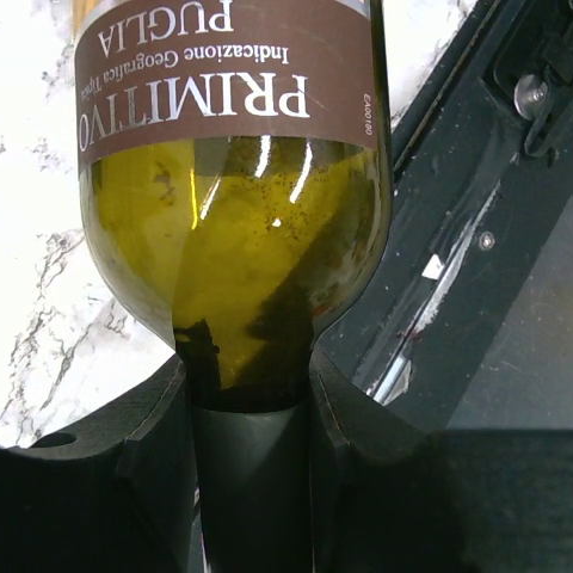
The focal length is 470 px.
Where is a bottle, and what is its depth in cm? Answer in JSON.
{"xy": [235, 118], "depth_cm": 7.9}
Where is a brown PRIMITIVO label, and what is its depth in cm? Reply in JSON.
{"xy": [168, 71], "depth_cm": 8.0}
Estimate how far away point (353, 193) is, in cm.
9.2
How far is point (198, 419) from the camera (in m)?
0.107
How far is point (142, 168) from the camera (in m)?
0.083
